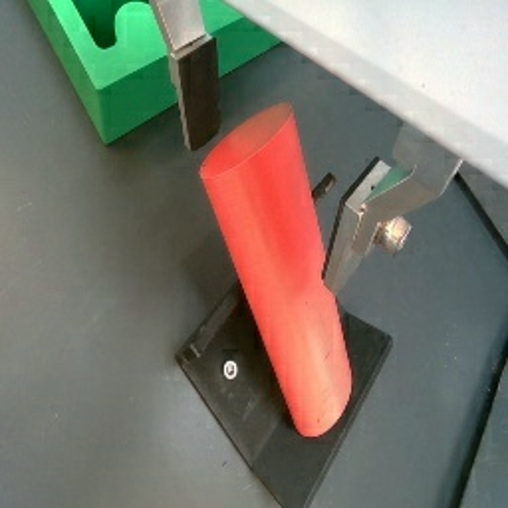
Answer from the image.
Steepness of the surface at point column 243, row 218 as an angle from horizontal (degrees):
57 degrees
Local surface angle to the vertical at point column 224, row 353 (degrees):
89 degrees
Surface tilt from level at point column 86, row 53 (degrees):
2 degrees
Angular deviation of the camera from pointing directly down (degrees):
26 degrees
